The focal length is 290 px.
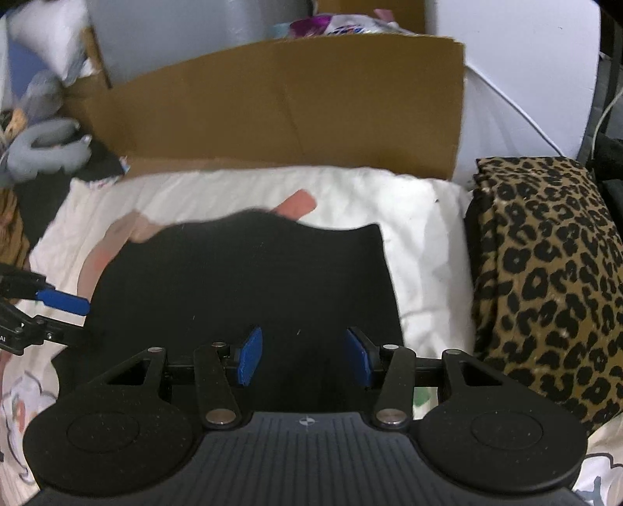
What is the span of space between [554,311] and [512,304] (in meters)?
0.04

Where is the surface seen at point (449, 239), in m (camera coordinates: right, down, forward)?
(0.151, -0.028, 0.285)

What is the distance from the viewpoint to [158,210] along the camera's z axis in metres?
0.41

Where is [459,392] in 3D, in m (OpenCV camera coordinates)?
(0.038, 0.032, 0.060)

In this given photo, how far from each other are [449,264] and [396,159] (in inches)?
7.50

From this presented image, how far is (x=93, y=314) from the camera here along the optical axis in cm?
26.3

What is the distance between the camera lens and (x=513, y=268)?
17.9 centimetres

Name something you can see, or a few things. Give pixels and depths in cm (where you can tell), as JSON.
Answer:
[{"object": "leopard-print folded cloth", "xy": [545, 280], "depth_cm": 16.3}, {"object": "grey soft toy", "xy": [43, 148]}]

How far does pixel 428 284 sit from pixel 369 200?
0.443ft

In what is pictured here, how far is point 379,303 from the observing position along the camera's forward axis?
235mm

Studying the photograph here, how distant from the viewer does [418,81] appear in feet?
0.91

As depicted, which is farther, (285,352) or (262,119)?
(262,119)

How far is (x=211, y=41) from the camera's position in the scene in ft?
1.33

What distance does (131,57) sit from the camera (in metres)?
0.45

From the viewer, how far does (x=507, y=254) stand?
0.19 meters

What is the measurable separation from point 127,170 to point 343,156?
55.4 cm

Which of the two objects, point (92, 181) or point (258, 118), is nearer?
point (258, 118)

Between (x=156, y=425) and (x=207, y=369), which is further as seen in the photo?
(x=207, y=369)
